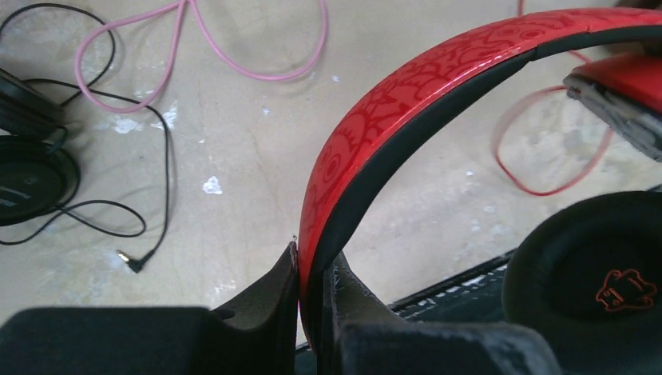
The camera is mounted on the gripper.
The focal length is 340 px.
Find the real distance, not the image one, between the surface at (389, 229) and the surface at (326, 91). (Unit: millimetres) Roughly is fine. Format: JSON
Answer:
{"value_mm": 148}
What's nearer the camera in this picture, the surface at (389, 229) or the surface at (251, 301)? Format: JSON
Answer:
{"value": "surface at (251, 301)"}
Of the surface at (163, 15) and the surface at (418, 67), which one is farther from the camera? Format: JSON
Answer:
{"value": "surface at (163, 15)"}
Could you estimate how far the surface at (326, 91) is from the camera (millimetres)? Roughly is fine. Format: JSON
Answer:
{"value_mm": 323}
Straight-line distance, the surface at (418, 67) to the surface at (263, 27) (millimetres)? Roughly is fine. Format: JSON
Answer:
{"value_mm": 243}
The surface at (251, 301) to the surface at (152, 177), how far (millimetres)? Roughly is fine. Format: JSON
Answer:
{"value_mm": 273}
